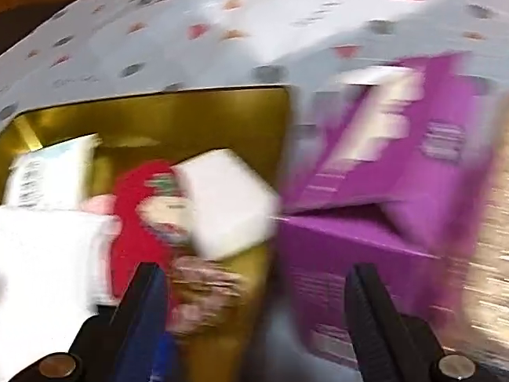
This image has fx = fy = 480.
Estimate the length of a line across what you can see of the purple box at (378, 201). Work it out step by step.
Real size ~ 6.0 cm
Edges: (297, 179), (453, 222)
Apparent size = sqrt((453 - 297)**2 + (222 - 179)**2) = 162 px
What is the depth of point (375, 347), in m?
0.09
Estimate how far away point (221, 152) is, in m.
0.36
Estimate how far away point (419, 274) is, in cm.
15.7
